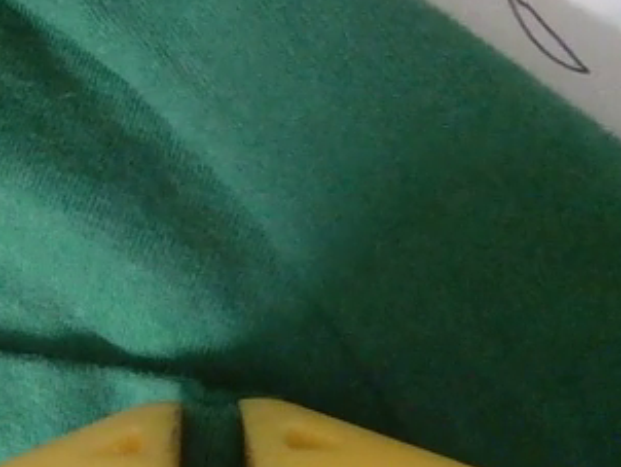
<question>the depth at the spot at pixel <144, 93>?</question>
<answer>10.2cm</answer>
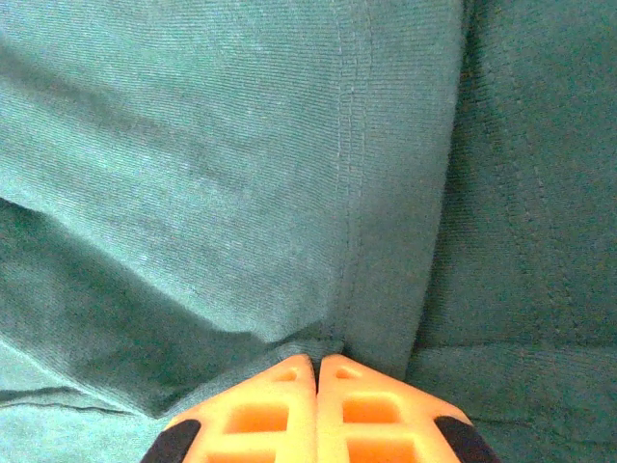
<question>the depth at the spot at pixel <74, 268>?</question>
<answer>12.6cm</answer>
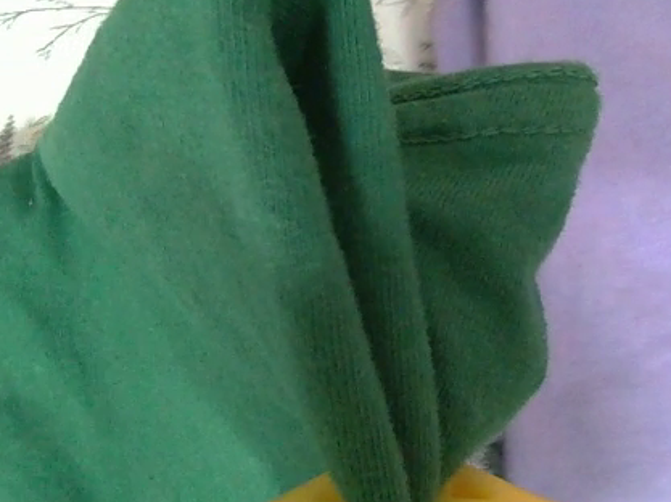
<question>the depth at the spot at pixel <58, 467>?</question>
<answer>21.6cm</answer>
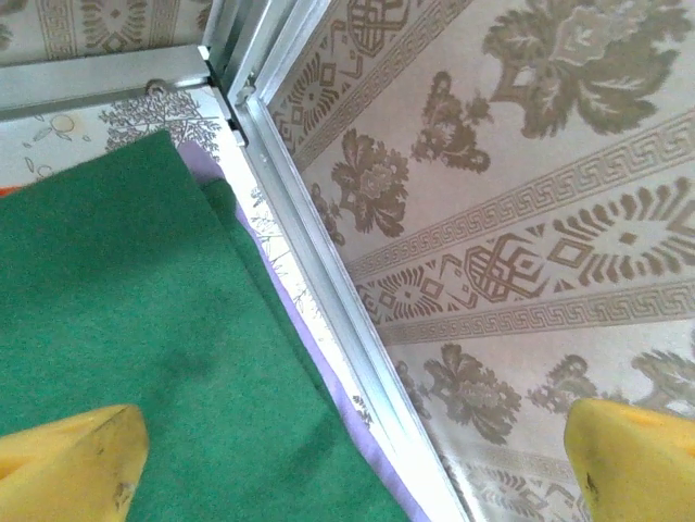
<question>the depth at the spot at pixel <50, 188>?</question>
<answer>13.7cm</answer>
